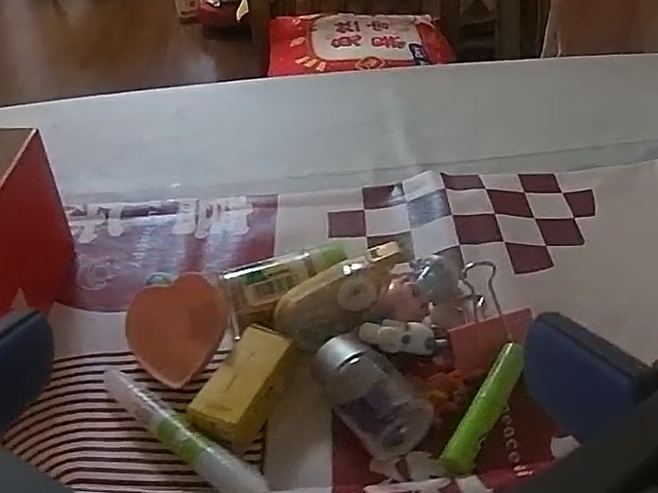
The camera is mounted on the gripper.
The green tube never gets reached by a sideways scan starting at the image centre if the scan goes which way, left or right? Answer in JSON.
Answer:
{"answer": "left"}
To approach the green tube, should a gripper at the image's centre head right or left in the picture? Answer in JSON.
Answer:
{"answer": "right"}
